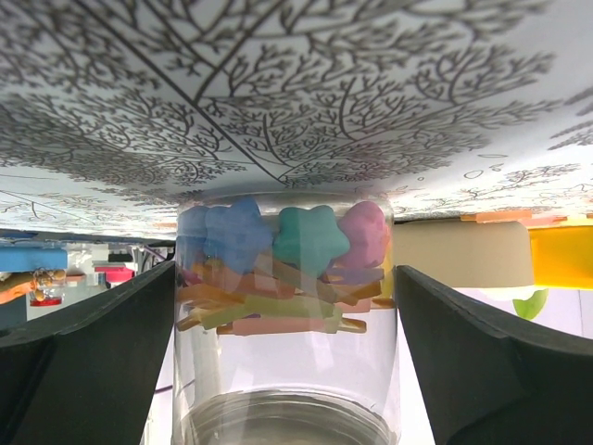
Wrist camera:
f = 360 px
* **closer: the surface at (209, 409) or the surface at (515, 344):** the surface at (515, 344)
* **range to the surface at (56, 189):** 4 in
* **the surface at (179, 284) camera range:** 5 in
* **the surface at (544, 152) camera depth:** 3 in
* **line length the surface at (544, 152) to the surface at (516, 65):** 2 in
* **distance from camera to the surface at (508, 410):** 3 in
